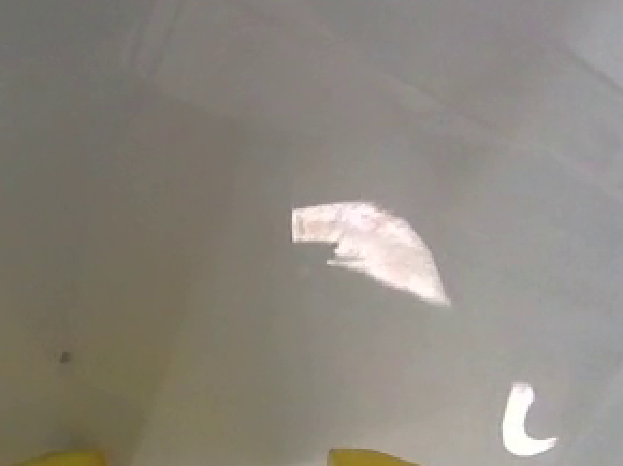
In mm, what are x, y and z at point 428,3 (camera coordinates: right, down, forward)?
(12, -24, 89)

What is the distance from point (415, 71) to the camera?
92mm

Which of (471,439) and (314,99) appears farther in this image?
(471,439)

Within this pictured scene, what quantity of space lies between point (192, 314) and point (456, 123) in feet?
0.120

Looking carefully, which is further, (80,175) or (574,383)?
(574,383)

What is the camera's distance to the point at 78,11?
7.5 cm

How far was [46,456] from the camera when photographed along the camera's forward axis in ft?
0.298

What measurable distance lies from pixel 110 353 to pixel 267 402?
2.1 cm

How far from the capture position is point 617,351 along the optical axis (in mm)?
120

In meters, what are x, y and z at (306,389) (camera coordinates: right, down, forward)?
(-0.001, 0.019, 0.103)

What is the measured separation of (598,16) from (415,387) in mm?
49

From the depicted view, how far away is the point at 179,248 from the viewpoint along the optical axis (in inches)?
3.53

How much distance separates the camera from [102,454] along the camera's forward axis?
3.63 inches

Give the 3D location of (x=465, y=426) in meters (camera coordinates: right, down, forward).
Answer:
(0.020, 0.025, 0.115)

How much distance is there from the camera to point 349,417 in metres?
0.107

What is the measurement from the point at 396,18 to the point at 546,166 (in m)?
0.028

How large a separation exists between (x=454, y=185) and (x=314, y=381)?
28 mm

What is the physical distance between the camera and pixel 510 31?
9.5cm

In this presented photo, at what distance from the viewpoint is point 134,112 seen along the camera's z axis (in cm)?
8.2

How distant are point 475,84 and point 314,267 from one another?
27 millimetres
